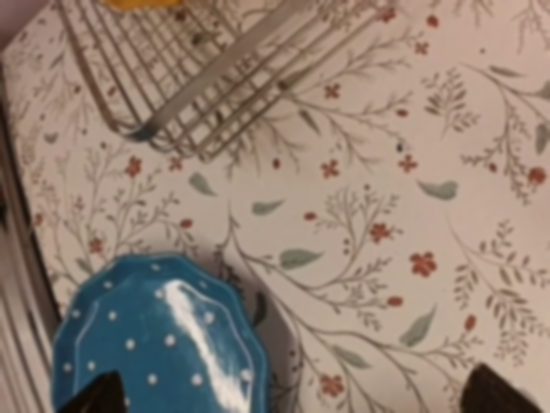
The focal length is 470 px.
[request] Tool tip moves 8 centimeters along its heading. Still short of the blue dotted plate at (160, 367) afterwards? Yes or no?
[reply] Yes.
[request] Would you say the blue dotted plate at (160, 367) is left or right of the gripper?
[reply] left
